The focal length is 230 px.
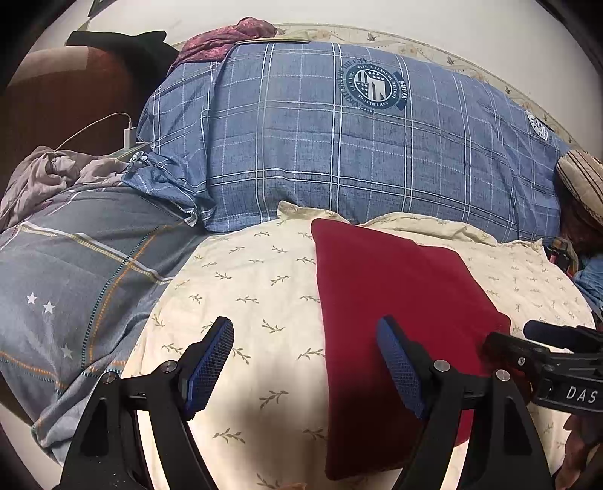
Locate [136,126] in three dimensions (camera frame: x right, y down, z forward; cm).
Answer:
(-46.1, -35.9, 43.7)

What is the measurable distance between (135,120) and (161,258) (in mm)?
444

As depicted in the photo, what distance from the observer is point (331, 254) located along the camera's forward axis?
0.895 feet

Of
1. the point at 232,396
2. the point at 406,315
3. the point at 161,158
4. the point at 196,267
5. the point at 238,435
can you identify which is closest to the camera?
the point at 238,435

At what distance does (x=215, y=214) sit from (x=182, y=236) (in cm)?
9.7

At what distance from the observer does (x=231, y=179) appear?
44.3 centimetres

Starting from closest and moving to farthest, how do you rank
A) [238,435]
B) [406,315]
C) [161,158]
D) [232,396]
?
[238,435], [232,396], [406,315], [161,158]

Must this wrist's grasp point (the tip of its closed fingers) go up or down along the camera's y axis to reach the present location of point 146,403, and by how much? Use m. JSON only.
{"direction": "down", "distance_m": 0.018}

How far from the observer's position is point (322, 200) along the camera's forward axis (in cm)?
44.6

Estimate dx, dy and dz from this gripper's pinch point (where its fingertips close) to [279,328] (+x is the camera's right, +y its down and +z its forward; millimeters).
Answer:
(-25, 38, 96)

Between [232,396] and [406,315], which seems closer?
[232,396]

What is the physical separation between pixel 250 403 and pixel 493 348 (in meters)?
0.197

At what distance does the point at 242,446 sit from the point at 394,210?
0.456 meters

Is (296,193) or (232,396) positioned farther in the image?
(296,193)

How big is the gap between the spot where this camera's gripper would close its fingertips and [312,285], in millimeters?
155

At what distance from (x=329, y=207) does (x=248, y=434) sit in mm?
403

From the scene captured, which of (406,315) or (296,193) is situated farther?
(296,193)

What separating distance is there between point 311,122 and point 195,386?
0.472 m

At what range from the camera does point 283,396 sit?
0.164 meters

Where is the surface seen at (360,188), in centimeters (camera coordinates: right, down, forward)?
(11.0, -13.4, 43.5)

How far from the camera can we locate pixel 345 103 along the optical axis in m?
0.400

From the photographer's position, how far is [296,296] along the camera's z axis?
0.268 metres

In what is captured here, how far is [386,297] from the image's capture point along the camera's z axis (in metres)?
0.208

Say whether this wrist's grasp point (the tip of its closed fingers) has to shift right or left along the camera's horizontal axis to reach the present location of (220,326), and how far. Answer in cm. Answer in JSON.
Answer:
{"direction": "left", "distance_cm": 3.9}

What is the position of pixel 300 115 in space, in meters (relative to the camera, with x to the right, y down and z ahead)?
(-0.007, -0.286, 0.410)

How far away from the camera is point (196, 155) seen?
1.330 feet

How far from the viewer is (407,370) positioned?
0.076 m
